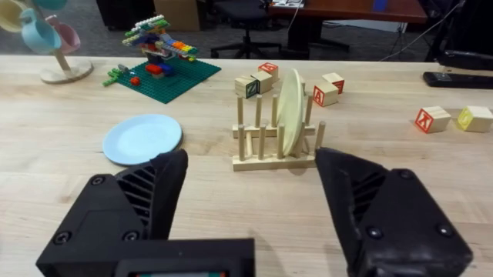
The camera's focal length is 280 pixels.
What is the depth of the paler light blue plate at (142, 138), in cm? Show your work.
Actual size: about 11.4 cm
Opposite edges: (105, 154), (177, 122)
Apparent size = sqrt((177 - 105)^2 + (154 - 122)^2) = 79 px
Distance = focal length * actual size / apparent size = 280 * 11.4 / 79 = 40.4 cm
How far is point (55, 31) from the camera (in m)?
0.532
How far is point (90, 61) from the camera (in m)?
0.619
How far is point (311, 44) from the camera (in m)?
2.741
